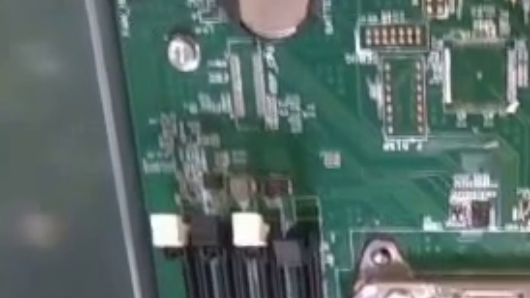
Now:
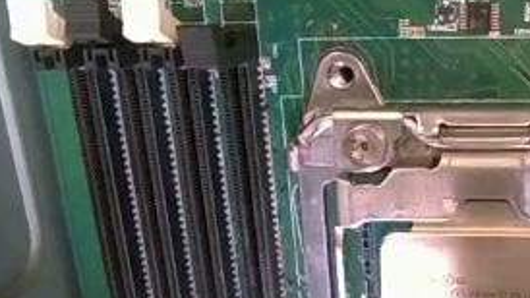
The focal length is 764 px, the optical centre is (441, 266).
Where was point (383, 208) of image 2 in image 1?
out of view
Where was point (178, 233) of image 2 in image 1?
out of view
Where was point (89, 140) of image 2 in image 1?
out of view
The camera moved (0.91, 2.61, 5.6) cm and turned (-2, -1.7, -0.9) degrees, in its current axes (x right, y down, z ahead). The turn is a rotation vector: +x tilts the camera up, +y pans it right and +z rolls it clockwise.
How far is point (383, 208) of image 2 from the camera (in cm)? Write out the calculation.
Same point in image 1: out of view, so can't triangulate
Depth ≈ 14.4 cm
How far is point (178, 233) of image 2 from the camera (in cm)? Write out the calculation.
Same point in image 1: out of view, so can't triangulate
Depth ≈ 15.8 cm
